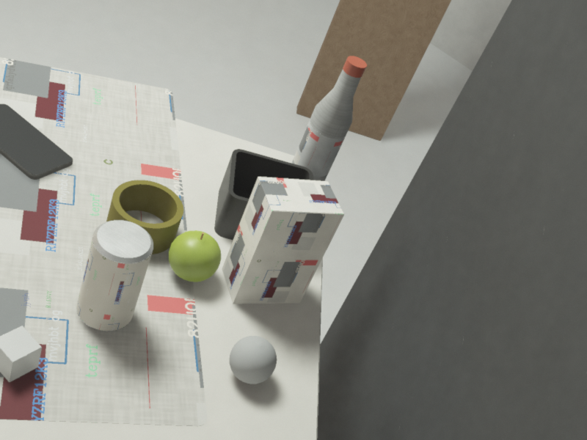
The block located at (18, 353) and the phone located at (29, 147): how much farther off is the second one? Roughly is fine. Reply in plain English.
281 millimeters farther.
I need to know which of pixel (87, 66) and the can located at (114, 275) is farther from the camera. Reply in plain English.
Pixel (87, 66) is farther.
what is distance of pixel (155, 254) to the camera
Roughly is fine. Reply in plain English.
That's 1001 millimeters.
